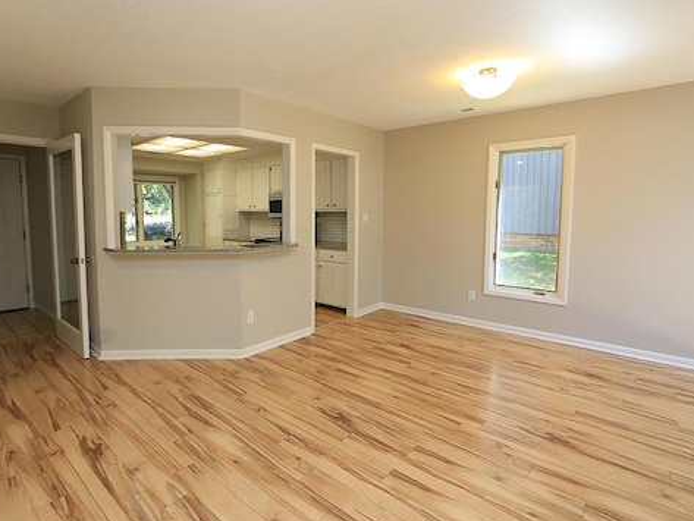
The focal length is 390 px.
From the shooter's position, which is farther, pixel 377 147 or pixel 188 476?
pixel 377 147

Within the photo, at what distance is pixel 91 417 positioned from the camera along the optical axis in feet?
7.96

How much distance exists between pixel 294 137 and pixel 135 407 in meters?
2.75

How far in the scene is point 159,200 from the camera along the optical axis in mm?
6836

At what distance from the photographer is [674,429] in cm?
275

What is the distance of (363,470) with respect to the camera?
84.3 inches

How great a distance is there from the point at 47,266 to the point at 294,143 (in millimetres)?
3734

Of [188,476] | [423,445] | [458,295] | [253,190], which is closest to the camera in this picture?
[188,476]

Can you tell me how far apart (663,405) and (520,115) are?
9.57ft

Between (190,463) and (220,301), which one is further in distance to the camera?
(220,301)

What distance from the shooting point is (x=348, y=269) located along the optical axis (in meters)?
5.06

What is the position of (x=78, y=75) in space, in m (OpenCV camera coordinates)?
(-2.14, -1.47, 2.75)

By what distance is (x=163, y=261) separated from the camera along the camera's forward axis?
11.0 ft

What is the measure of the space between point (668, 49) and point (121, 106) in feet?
13.5

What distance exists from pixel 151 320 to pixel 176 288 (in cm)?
38

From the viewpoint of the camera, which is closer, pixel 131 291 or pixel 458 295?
pixel 131 291

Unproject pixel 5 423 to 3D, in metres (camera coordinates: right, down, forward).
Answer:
(-2.20, 1.04, 2.30)

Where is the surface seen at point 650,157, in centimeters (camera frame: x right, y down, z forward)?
(269, -94, 375)

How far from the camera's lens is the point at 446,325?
488 centimetres

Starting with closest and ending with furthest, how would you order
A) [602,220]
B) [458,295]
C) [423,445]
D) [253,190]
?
1. [423,445]
2. [602,220]
3. [458,295]
4. [253,190]

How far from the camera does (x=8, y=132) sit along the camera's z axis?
333 centimetres

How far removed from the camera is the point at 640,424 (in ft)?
9.15

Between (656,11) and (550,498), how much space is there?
2.60 meters
